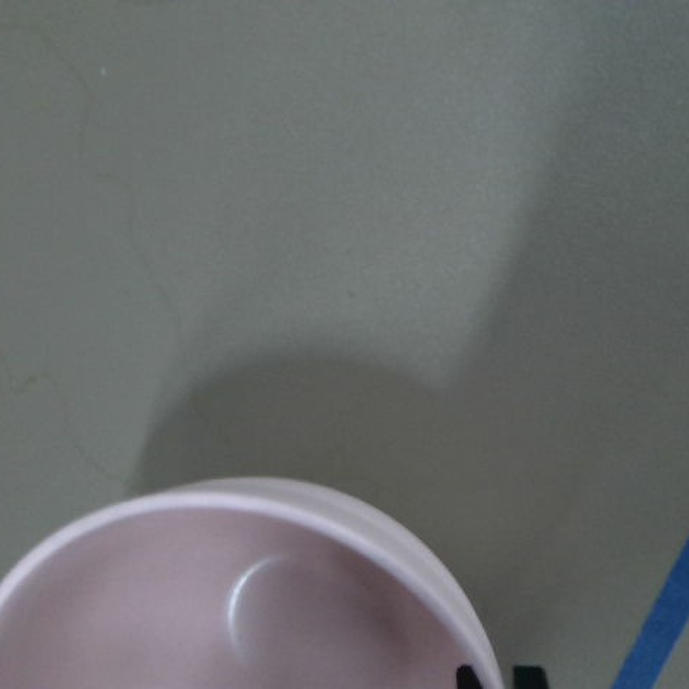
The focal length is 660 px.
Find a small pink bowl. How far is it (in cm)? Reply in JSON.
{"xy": [230, 582], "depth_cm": 18.2}
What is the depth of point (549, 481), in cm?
17.7
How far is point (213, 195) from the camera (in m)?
0.178
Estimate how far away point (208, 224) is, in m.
0.179
